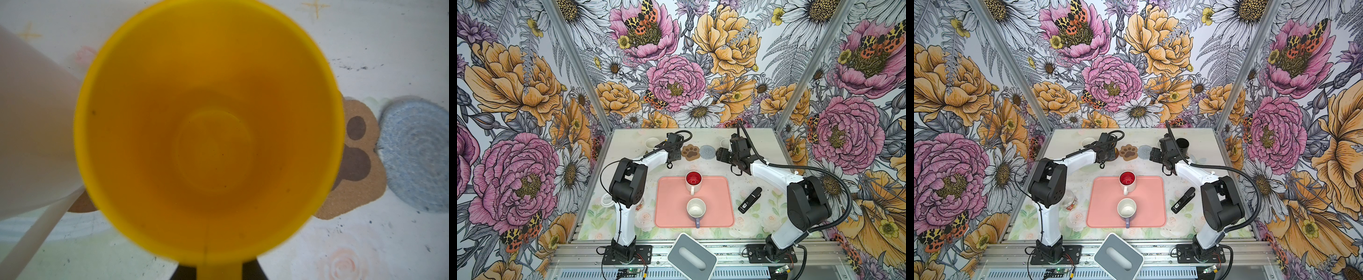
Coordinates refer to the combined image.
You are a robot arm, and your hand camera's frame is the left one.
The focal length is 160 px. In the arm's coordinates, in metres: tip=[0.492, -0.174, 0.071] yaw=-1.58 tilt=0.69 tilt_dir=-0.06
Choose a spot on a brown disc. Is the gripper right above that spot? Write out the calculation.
Brown disc: pixel (81, 206)
Going straight down, the gripper lands at: (217, 225)
Gap right in the picture ≈ -0.116 m
Gap up in the picture ≈ 0.004 m
Picture right, in the arm's axes = (cos(yaw), sin(yaw)) = (cos(-1.58), sin(-1.58)) = (-0.009, -1.000)
Picture up, in the arm's axes = (-sin(yaw), cos(yaw)) = (1.000, -0.009)
Move = gap right · picture right + gap up · picture up = -0.116 · (-0.009, -1.000) + 0.004 · (1.000, -0.009) = (0.005, 0.116) m
Goal = tip + move = (0.492, -0.174) + (0.005, 0.116) = (0.497, -0.058) m
Distance to move = √(0.005² + 0.116²) = 0.116 m
Lined up (within 0.02 m)? 0.116 ≥ 0.02, so no
